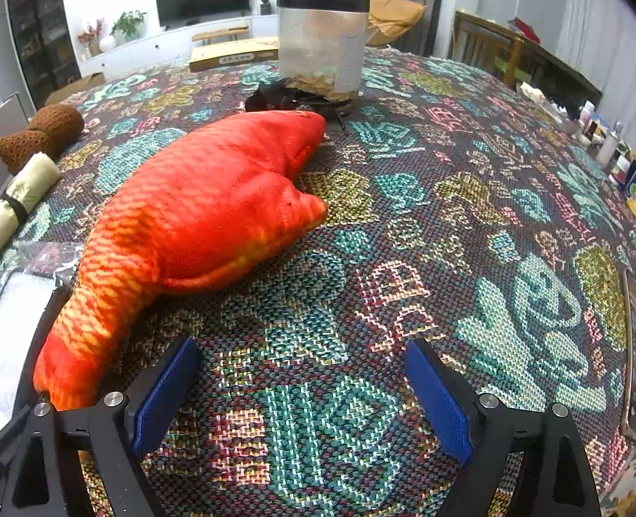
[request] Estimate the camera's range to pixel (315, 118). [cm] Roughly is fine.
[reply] 17
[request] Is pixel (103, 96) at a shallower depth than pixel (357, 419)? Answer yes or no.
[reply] no
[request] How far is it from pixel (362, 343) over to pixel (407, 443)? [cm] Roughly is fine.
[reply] 5
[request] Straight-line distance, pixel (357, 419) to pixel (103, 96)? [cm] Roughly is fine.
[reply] 55
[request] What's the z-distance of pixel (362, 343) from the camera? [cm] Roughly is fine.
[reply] 12
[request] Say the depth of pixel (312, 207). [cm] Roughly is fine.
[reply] 11
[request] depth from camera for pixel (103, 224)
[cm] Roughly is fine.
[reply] 9
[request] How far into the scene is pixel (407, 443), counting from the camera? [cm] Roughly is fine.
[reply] 9
